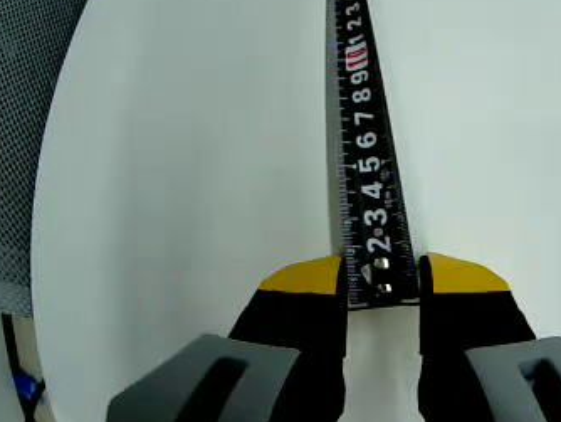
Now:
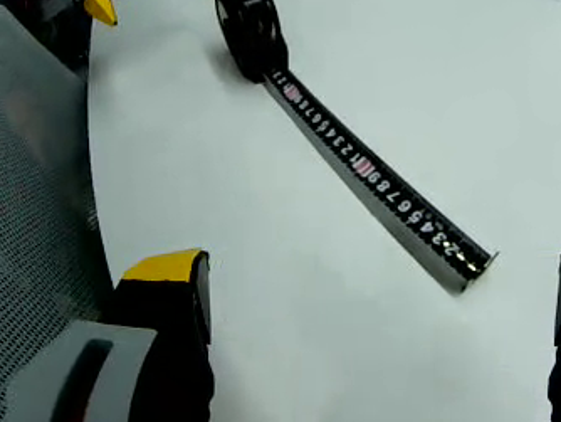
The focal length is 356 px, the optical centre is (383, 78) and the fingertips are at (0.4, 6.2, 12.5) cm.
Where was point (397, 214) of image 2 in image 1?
[348, 147]
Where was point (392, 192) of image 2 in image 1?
[365, 110]
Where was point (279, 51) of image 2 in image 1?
out of view
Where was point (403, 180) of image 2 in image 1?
[385, 102]
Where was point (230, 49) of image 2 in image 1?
out of view
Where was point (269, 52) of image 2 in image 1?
out of view
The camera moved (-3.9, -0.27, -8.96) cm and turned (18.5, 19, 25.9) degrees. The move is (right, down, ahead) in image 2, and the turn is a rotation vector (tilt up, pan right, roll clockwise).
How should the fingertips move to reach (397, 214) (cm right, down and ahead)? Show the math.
Same point in image 1: (348, 147)
Lens distortion: small
Without the rotation = (348, 147) rotated by (-18.5, -19, -25.9) degrees = (282, 329)
Shift in x = 282 - 397 = -115 px
Pixels from centre = 282 - 383 = -101 px
Depth = (focal length * move right - pixels from centre * move ahead) / shift = (356 * (-3.9) - (-101) * (-8.96)) / (-115) = (-1388.4 - 904.96) / (-115) = -2293.36 / (-115) = 19.9 cm
Right of the camera ≈ 0.8 cm
Down from the camera ≈ 8.0 cm
Offset = (right, down, depth) - fingertips = (0.8, 8.0, 19.9) - (0.4, 6.2, 12.5) = (0.4, 1.8, 7.4) cm
Would the fingertips close on that exact spot? no
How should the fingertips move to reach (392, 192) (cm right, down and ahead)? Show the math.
Same point in image 1: (365, 110)
Lens distortion: small
Without the rotation = (365, 110) rotated by (-18.5, -19, -25.9) degrees = (284, 273)
Shift in x = 284 - 392 = -108 px
Pixels from centre = 284 - 383 = -99 px
Depth = (focal length * move right - pixels from centre * move ahead) / shift = (356 * (-3.9) - (-99) * (-8.96)) / (-108) = (-1388.4 - 887.04) / (-108) = -2275.44 / (-108) = 21.1 cm
Right of the camera ≈ 0.5 cm
Down from the camera ≈ 7.0 cm
Offset = (right, down, depth) - fingertips = (0.5, 7.0, 21.1) - (0.4, 6.2, 12.5) = (0.1, 0.8, 8.6) cm
Would the fingertips close on that exact spot? no
